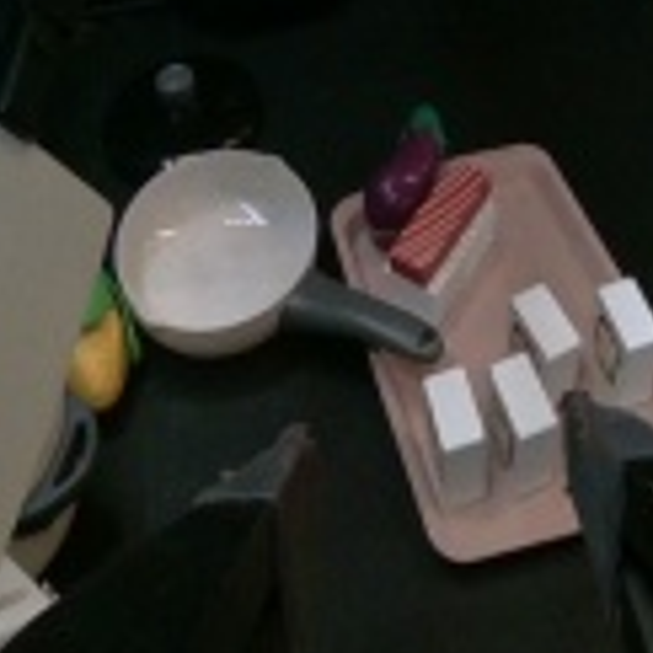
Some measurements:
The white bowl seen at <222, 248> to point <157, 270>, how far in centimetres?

around 4.0 cm

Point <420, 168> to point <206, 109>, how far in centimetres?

around 18.4 cm

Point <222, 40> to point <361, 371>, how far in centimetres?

around 31.0 cm

